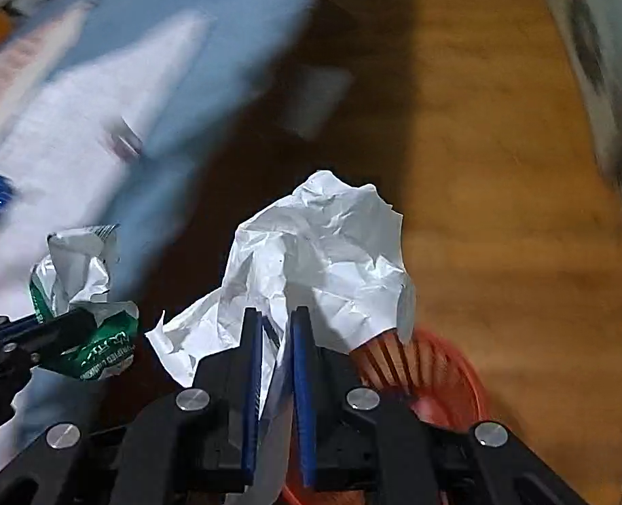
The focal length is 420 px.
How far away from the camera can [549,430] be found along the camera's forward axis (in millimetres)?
574

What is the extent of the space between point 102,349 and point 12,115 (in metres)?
1.053

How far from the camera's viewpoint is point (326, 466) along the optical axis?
73 mm

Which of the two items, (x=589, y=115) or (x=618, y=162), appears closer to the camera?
(x=618, y=162)

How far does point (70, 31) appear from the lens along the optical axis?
3.558 ft

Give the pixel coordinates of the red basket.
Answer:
(436, 370)

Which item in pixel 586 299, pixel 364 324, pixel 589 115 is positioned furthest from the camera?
pixel 589 115

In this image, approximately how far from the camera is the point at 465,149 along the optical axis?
0.897 m

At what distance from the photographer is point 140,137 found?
470 mm

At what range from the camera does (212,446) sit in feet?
0.253

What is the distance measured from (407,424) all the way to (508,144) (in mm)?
934

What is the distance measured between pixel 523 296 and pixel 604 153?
36.4 centimetres

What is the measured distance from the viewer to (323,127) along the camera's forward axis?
3.571ft

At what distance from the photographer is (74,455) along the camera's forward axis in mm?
63

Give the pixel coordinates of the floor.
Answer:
[477, 92]

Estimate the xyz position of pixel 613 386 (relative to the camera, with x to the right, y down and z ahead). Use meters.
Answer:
(0.526, 0.242, 0.557)

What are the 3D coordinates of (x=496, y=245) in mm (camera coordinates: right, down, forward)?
(364, -8, 767)

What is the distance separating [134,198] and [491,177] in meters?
0.723

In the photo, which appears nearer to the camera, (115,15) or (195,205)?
(195,205)
